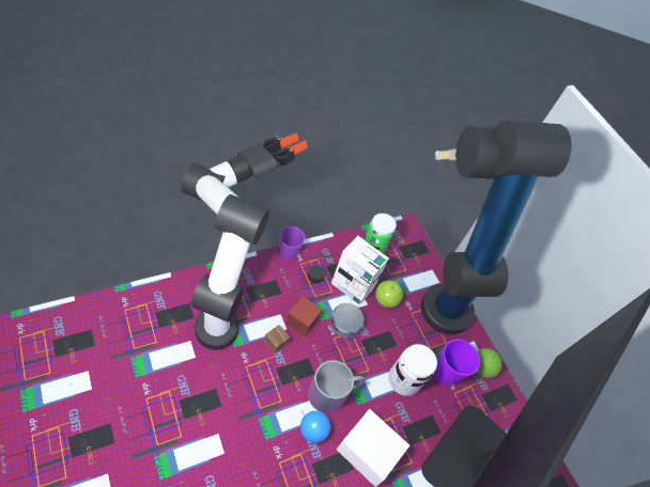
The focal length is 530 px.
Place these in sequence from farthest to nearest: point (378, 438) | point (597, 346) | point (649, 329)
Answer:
point (649, 329), point (378, 438), point (597, 346)

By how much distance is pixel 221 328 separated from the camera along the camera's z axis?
1.21m

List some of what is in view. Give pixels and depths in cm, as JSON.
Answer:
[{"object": "monitor", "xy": [537, 422], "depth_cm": 97.6}, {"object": "mug", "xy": [331, 385], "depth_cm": 125.4}, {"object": "cup", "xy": [291, 239], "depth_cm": 143.6}]

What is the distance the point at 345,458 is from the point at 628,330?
0.63 m

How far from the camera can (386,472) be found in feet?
3.60

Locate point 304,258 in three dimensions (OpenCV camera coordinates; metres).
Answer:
(-0.057, 0.042, 1.445)

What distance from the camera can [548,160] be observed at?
101.8 centimetres

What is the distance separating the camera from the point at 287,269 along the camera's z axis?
4.647 feet

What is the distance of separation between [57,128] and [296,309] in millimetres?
1738

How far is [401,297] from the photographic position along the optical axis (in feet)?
4.50

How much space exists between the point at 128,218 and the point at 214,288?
1.26 m

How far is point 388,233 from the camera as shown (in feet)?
4.46

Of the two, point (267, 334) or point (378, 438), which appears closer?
point (378, 438)

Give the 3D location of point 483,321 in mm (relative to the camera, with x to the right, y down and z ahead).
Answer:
(584, 290, 1964)

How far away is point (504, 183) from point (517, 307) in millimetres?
815

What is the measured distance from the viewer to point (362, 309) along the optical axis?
138.9 cm

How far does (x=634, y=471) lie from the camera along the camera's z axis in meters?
1.48

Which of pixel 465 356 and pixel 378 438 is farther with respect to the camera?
pixel 465 356
